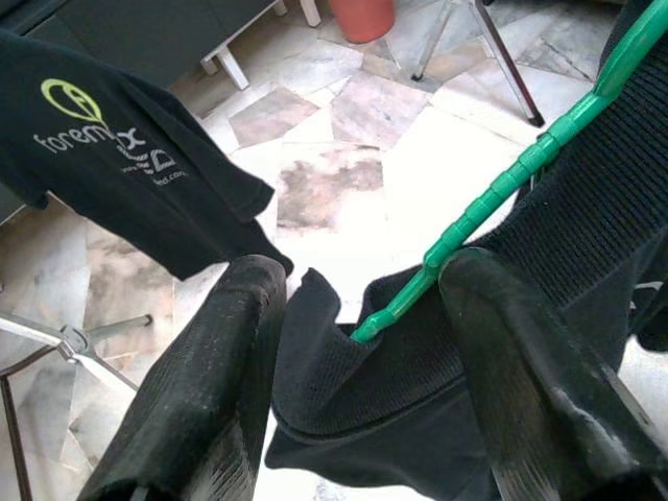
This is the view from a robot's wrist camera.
Q1. Camera-to-point at column 374, row 158 range?
A1. 113.4 centimetres

Q2. Camera-to-point at column 400, row 354 range?
A2. 11.2 centimetres

Q3. Camera-to-point at column 381, row 125 range?
A3. 118.9 centimetres

Q4. Camera-to-point at column 194, row 165 range?
A4. 58.4 centimetres

Q5. Camera-to-point at column 442, row 303 range?
A5. 10.1 centimetres

Q6. Camera-to-point at column 600, row 139 range?
A6. 8.8 centimetres

Q7. What's the range from the camera to the point at column 365, row 180?
A7. 110.5 centimetres

Q8. For the log: distance between the point at column 600, row 139 and the point at column 365, row 180?
A8. 102.9 centimetres

